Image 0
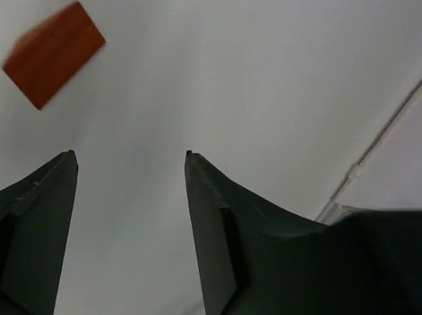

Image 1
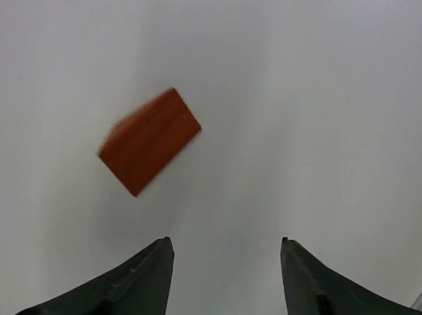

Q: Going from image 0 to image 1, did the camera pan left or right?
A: left
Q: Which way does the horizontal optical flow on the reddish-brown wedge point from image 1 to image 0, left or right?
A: left
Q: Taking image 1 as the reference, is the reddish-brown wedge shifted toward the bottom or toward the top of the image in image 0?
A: toward the top
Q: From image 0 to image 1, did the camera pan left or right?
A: left
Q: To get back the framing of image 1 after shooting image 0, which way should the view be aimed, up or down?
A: up
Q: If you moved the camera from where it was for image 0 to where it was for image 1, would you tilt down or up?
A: up
